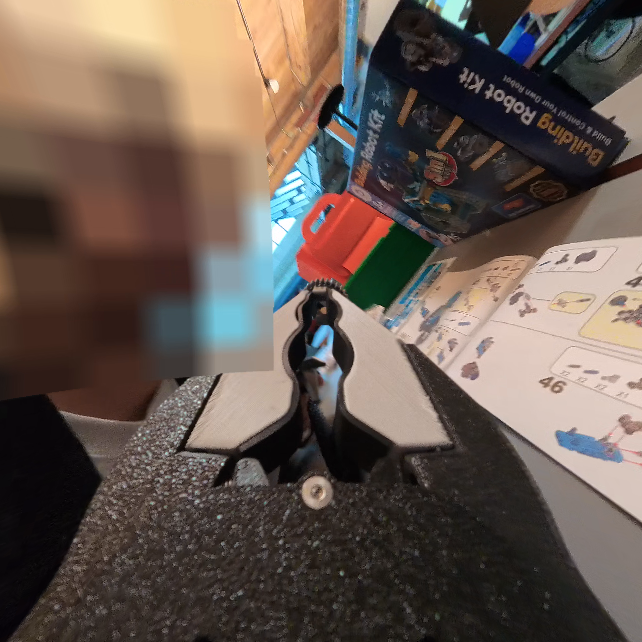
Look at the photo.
Is pixel x=354, y=254 more remote from the camera than pixel x=47, y=477?
Answer: yes
How far is pixel x=495, y=169 away from pixel x=47, y=477? (in centimeters) Round it.
Answer: About 46 cm.
Is pixel x=433, y=321 nearer to the camera than pixel x=558, y=78, or the other way round?
Answer: Pixel x=433, y=321, by the look of it.
What's the depth of pixel x=495, y=169 in this frame? (in centimeters) Round it.
Answer: The camera is 27 cm from pixel x=495, y=169.
